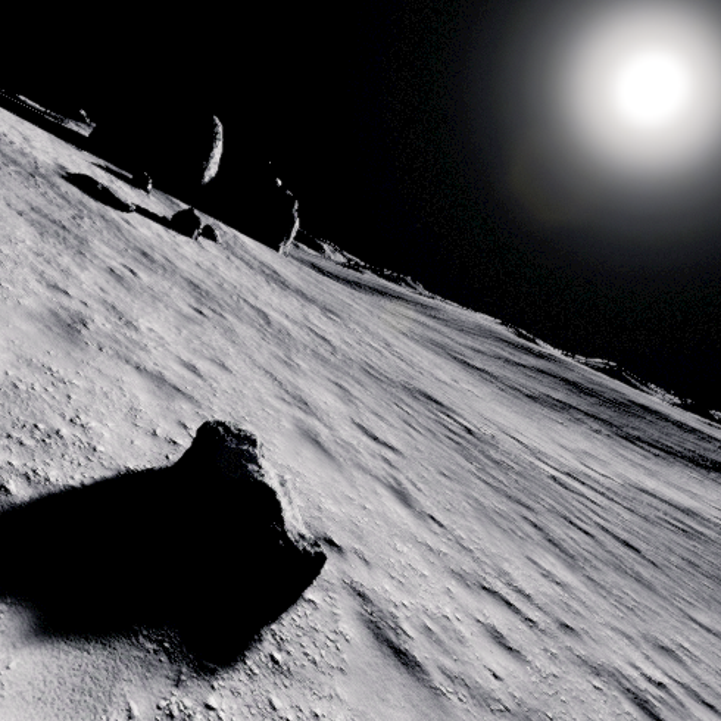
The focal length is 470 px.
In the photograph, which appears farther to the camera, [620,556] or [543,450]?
[543,450]

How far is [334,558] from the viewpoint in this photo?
506 cm

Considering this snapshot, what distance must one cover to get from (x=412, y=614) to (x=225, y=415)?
363 centimetres

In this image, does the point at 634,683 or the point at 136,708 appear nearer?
the point at 136,708

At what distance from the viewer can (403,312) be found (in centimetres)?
6060

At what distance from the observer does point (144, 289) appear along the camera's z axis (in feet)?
34.0

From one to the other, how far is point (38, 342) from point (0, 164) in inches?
418

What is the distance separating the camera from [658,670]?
7321 millimetres

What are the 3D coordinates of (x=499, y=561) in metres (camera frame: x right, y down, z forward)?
(2.26, 3.32, 7.79)

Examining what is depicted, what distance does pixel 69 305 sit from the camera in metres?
7.04

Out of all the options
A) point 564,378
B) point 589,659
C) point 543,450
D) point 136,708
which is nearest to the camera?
point 136,708

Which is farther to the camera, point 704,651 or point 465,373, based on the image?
point 465,373

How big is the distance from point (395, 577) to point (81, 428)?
380 cm

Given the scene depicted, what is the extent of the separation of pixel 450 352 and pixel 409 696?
1547 inches

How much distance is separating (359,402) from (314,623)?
868 centimetres

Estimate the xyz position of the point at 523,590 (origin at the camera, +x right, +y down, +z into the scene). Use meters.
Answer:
(2.46, 3.53, 7.24)

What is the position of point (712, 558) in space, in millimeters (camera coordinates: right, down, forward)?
(12325, 7007, 17185)

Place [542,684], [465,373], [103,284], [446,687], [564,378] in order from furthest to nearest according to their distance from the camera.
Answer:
1. [564,378]
2. [465,373]
3. [103,284]
4. [542,684]
5. [446,687]

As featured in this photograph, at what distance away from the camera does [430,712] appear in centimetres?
382

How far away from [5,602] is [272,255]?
1597 inches

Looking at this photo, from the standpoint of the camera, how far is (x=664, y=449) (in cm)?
3941

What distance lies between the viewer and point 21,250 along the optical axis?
7.82 metres

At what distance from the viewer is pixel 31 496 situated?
335 cm
